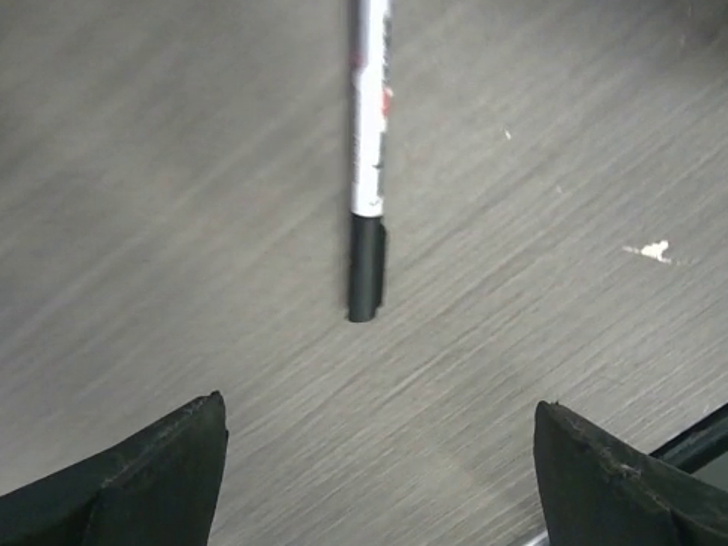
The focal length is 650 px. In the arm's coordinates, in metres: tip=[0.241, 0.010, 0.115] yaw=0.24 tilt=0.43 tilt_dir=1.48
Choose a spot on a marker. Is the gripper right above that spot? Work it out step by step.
Marker: at (368, 237)
Going straight down, the gripper lands at: (339, 257)
Error right in the image ~ 0.011 m
Error up in the image ~ 0.010 m
Image right, in the arm's axes = (cos(yaw), sin(yaw)) = (cos(0.24), sin(0.24)) = (0.971, 0.238)
Image up, in the arm's axes = (-sin(yaw), cos(yaw)) = (-0.238, 0.971)
Move = error right * image right + error up * image up = 0.011 * (0.971, 0.238) + 0.010 * (-0.238, 0.971) = (0.008, 0.012) m
Goal = tip + move = (0.241, 0.010) + (0.008, 0.012) = (0.249, 0.022) m
Length of the move = sqrt(0.008**2 + 0.012**2) = 0.014 m
Lined up (within 0.02 m)? 0.014 < 0.02, so yes
